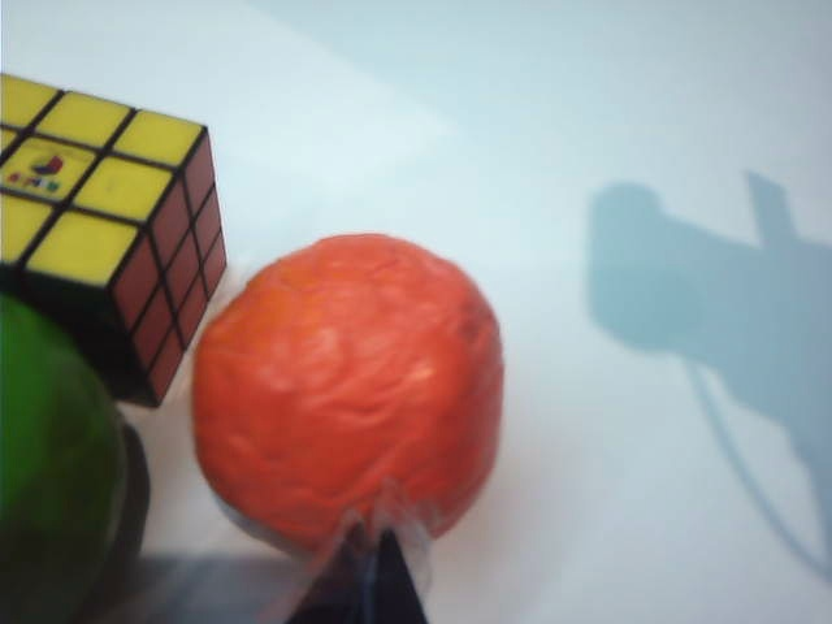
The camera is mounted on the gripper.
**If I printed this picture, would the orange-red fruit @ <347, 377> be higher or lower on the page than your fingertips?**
Higher.

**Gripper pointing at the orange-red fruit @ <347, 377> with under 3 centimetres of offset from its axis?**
Yes.

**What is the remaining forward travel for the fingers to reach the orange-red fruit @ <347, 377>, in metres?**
0.027 metres.

